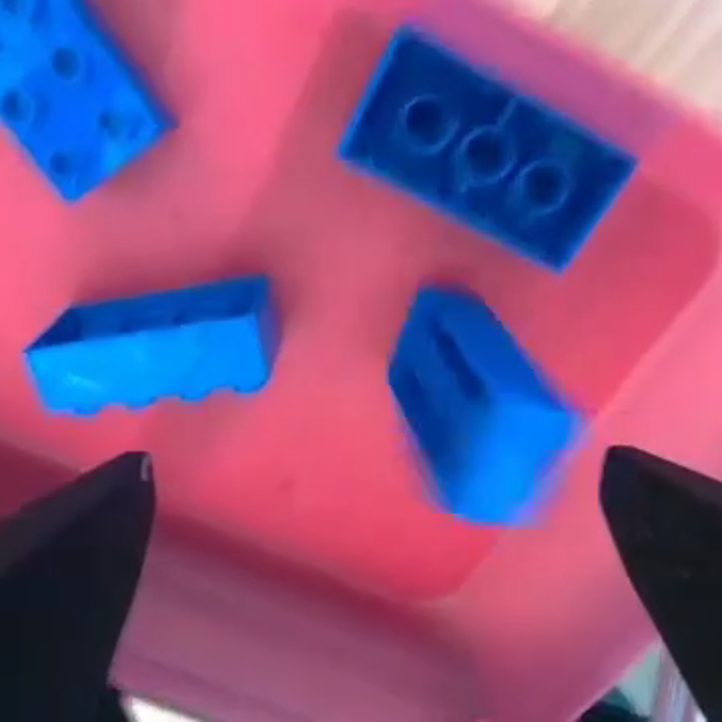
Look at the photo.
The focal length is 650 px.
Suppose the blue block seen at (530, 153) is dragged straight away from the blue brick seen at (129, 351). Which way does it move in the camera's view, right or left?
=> right
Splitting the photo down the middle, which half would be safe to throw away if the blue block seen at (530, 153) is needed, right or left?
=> left
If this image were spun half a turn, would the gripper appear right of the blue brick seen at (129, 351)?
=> no
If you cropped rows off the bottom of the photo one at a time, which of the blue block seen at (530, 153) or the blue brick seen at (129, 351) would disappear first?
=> the blue brick
